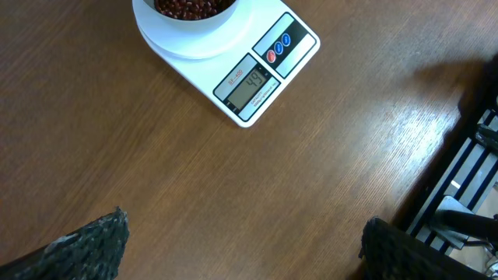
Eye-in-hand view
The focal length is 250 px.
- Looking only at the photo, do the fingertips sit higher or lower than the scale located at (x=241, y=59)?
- lower
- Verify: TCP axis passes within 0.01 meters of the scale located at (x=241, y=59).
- nope
